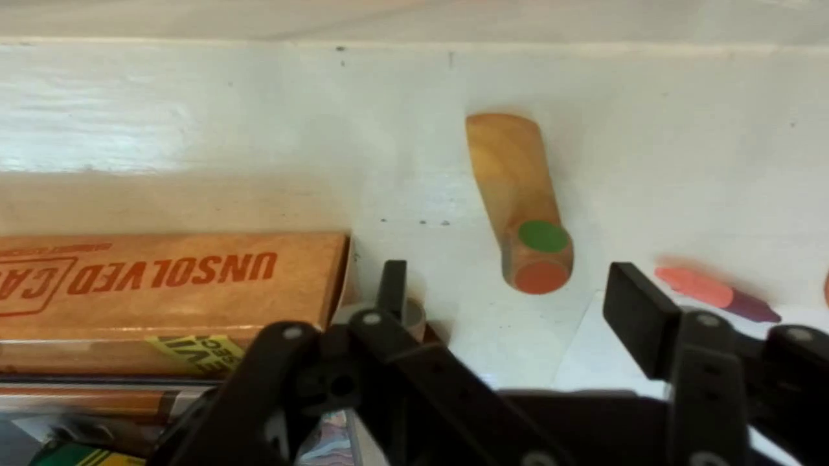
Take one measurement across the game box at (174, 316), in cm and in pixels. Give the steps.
Real span ≈ 5.7 cm
Edge pixels: (173, 234), (175, 377)
Span in the image = sqrt((175 - 173)^2 + (377 - 234)^2) = 143 px
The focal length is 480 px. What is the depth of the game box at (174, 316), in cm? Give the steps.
Distance from the camera = focal length * real span / span in the image = 480 * 5.7 / 143 = 19.1 cm
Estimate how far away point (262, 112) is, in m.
0.164
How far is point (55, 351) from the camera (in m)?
0.167
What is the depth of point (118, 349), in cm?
16.6
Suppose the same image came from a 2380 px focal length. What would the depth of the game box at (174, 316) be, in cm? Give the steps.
Distance from the camera = focal length * real span / span in the image = 2380 * 5.7 / 143 = 94.9 cm
